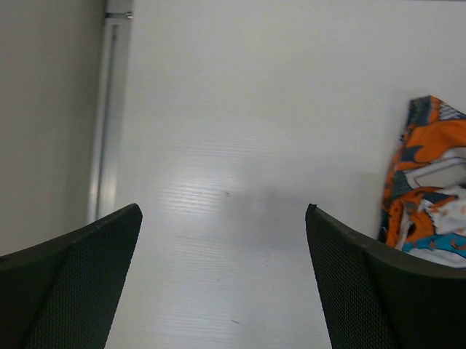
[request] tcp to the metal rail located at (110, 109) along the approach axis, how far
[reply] about 25.5 cm
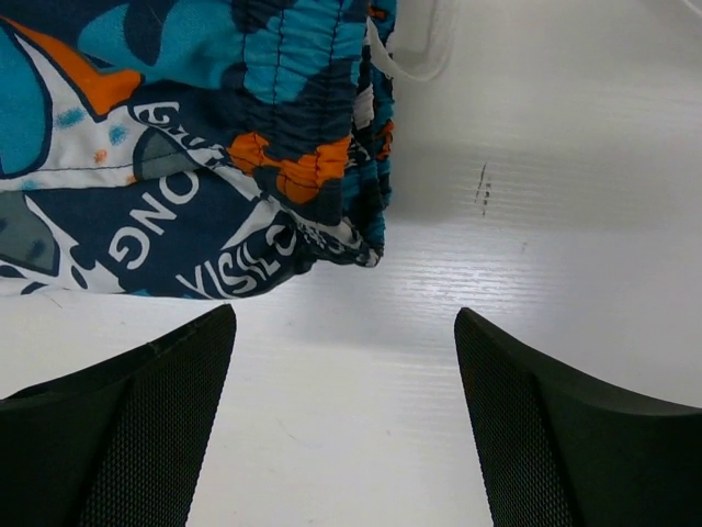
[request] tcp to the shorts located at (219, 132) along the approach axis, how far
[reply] about 4.0 cm
